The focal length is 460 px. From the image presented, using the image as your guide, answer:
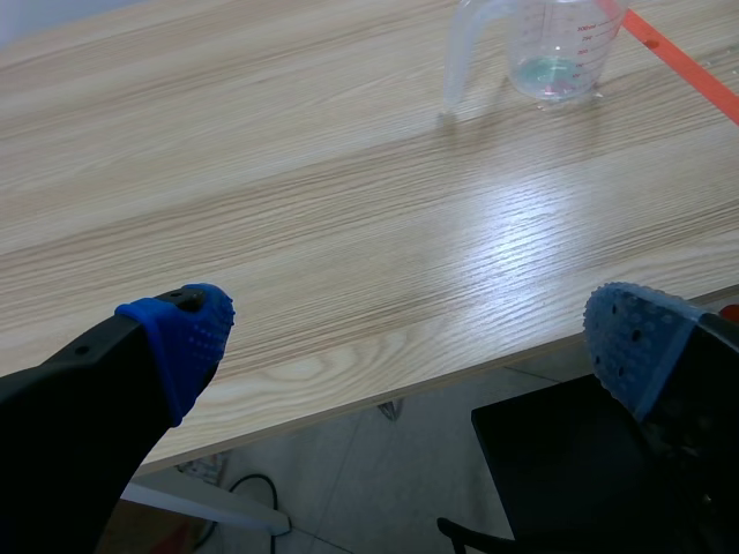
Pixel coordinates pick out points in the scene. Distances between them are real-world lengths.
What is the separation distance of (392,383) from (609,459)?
286 mm

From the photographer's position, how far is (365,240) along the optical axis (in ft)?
1.03

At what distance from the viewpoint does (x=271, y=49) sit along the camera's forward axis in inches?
18.15

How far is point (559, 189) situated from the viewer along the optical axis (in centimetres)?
31.2

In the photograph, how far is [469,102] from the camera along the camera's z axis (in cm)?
37.3

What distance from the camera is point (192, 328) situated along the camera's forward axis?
0.310 ft

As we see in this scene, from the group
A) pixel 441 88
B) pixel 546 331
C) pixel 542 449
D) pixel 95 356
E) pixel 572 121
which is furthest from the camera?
pixel 542 449

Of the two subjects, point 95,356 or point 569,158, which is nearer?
point 95,356

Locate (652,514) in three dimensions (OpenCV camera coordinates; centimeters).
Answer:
(24.4, 19.9, 39.2)

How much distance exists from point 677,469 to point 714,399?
1.351 feet

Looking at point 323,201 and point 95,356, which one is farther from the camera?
point 323,201

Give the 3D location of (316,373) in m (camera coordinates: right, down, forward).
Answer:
(-0.033, 0.051, 0.267)

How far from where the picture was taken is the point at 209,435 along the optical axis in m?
0.26

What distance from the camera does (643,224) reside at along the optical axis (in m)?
0.29

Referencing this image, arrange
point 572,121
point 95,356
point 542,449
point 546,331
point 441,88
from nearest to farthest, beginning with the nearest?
point 95,356, point 546,331, point 572,121, point 441,88, point 542,449

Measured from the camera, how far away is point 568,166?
322mm

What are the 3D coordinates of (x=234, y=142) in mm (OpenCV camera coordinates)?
(-119, -124, 391)

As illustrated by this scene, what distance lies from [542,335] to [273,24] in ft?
1.43

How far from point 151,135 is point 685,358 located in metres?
0.45

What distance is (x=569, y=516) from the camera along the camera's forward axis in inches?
15.88

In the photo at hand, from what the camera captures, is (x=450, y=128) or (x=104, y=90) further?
(x=104, y=90)

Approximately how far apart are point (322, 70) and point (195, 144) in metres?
0.14

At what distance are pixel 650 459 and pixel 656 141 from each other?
0.28m
